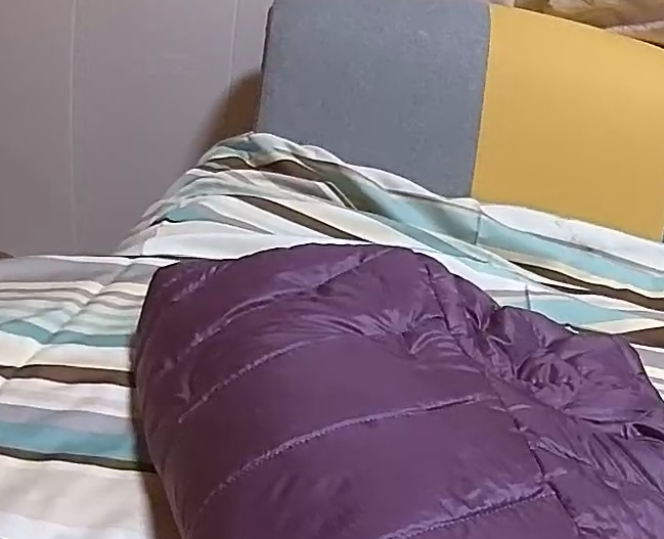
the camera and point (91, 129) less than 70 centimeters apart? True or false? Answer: False.
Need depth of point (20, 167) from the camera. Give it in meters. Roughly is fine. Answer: 1.53 meters.
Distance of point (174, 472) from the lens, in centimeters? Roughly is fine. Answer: 27 centimeters.
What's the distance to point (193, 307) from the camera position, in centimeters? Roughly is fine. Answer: 37 centimeters.
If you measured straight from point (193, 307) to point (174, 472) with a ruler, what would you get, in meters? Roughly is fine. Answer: 0.12 meters.
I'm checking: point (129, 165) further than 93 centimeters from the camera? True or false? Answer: True.
